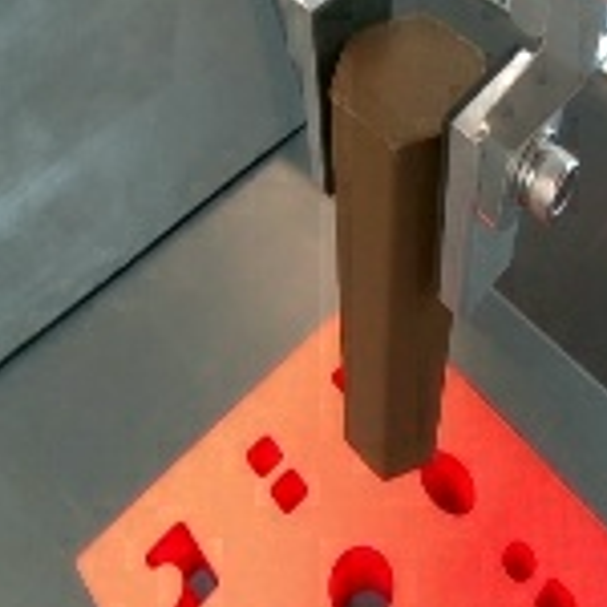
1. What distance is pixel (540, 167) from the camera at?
0.105 meters
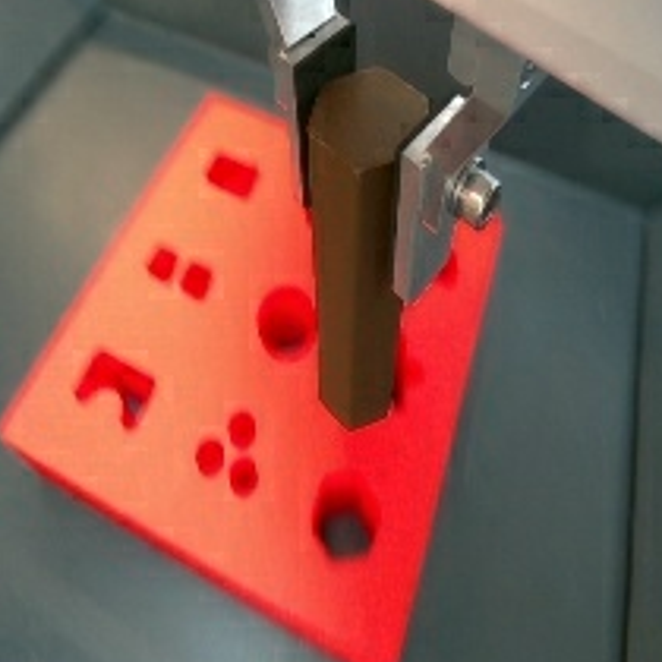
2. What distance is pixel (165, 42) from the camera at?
0.480 meters
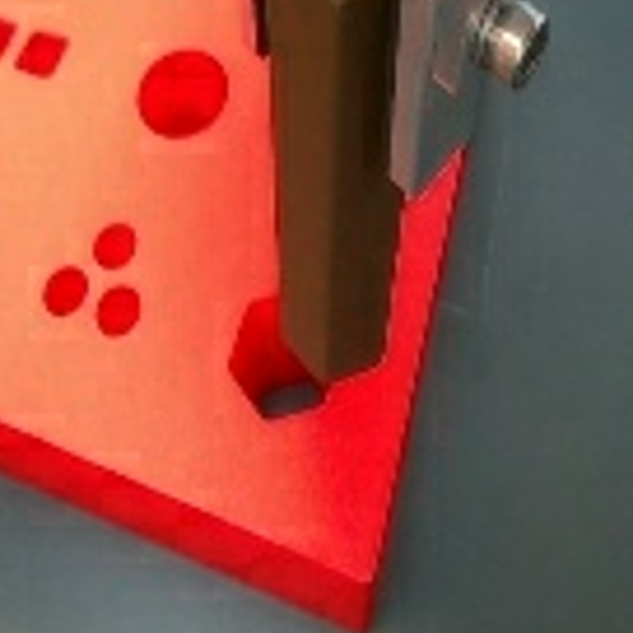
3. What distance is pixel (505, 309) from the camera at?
0.294 meters
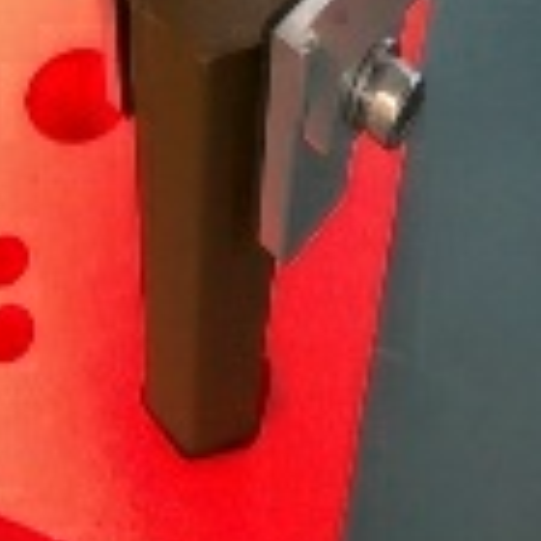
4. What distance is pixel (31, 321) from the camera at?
0.208 meters
